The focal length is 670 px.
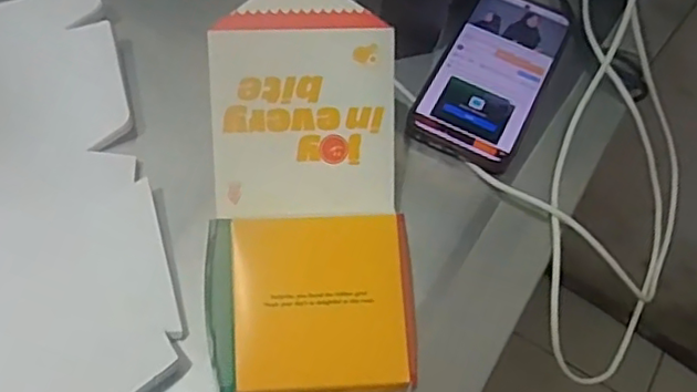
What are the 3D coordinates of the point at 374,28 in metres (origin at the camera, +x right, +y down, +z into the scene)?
(0.015, -0.097, 0.393)

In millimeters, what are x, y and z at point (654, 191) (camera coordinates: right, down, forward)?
(243, -4, 552)

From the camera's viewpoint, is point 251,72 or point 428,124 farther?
point 428,124

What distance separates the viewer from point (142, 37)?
1.728 ft

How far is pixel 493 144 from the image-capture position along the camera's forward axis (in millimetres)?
475

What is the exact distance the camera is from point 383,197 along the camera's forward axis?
1.336 ft

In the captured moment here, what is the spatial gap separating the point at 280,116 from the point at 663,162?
1.127 feet

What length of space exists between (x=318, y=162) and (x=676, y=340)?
1.062 meters

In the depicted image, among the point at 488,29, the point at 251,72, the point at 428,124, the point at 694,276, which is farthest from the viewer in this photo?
the point at 694,276

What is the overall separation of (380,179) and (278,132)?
0.221 ft

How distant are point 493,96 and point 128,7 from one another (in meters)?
0.293

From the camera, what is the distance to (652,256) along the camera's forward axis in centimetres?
55.9

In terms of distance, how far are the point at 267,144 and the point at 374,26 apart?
9.2 centimetres

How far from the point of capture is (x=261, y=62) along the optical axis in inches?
15.11

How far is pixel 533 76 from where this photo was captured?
508 millimetres

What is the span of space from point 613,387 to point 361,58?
43.05 inches

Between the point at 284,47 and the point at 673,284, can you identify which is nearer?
the point at 284,47

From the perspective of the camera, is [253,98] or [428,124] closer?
[253,98]

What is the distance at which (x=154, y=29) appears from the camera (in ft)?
1.751

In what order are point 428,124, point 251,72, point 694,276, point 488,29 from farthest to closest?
point 694,276 → point 488,29 → point 428,124 → point 251,72

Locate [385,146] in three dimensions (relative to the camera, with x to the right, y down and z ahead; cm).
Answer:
(2.2, -2.9, 40.4)

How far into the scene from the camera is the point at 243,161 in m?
0.391

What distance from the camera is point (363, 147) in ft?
1.315
